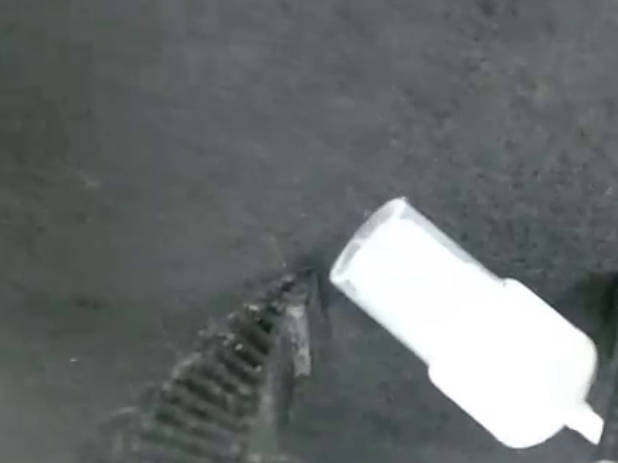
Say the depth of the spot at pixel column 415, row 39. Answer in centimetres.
9.9

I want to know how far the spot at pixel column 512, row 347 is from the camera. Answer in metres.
0.121

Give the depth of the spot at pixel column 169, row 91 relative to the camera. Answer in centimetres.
10.6

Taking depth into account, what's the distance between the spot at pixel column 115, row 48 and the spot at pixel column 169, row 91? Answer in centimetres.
1.0

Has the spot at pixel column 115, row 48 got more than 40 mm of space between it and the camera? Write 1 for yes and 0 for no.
1

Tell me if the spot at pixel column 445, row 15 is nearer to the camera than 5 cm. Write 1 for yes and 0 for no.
0

